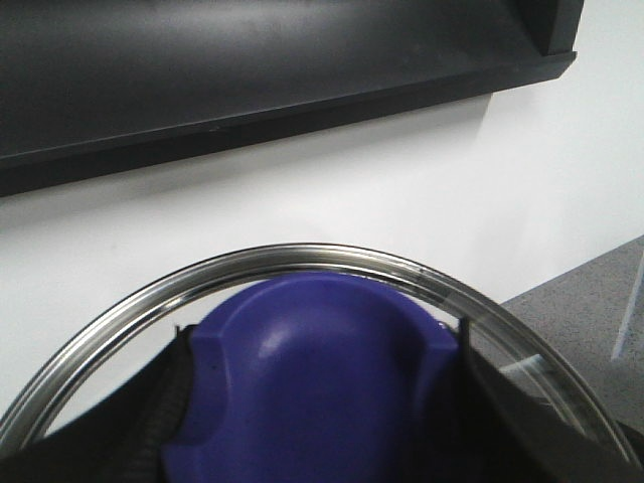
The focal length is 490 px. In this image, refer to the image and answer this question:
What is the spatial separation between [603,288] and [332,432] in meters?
0.67

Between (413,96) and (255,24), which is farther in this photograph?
(413,96)

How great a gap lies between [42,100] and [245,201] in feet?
0.54

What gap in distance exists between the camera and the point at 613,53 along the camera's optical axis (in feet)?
1.83

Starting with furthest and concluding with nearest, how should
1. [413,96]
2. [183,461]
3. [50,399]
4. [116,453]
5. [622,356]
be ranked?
[622,356], [413,96], [50,399], [183,461], [116,453]

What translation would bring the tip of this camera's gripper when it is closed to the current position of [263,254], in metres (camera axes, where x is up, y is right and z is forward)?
(0.021, -0.021, 0.064)

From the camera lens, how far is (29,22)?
0.823 feet

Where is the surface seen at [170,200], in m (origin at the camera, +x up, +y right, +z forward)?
(0.015, -0.108, 0.353)

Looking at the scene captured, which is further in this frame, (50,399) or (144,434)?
(50,399)

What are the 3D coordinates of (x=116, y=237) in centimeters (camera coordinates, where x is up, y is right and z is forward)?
(-1.1, -14.2, 34.3)

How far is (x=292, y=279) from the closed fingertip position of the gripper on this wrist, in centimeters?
2.1

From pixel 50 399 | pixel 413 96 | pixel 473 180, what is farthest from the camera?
pixel 473 180

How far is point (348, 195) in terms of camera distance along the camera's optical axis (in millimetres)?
438

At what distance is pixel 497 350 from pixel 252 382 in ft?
0.32

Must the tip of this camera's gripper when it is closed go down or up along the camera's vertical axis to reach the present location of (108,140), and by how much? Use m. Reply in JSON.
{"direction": "up", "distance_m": 0.075}

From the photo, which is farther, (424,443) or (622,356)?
(622,356)

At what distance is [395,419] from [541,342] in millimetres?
87

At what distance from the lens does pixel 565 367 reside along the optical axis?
16.2 cm

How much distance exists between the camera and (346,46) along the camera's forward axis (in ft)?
1.09

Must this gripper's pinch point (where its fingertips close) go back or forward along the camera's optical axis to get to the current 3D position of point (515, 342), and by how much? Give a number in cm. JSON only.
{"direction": "forward", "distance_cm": 5.3}

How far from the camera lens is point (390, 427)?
10.4cm

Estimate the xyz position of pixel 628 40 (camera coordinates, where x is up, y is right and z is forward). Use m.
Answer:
(0.203, 0.344, 0.563)

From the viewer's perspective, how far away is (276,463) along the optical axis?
0.10 m

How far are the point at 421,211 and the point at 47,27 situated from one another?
1.144 feet

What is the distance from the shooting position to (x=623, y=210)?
71.4cm

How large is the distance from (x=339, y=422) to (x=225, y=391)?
0.03 metres

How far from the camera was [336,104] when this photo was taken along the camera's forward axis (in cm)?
32.1
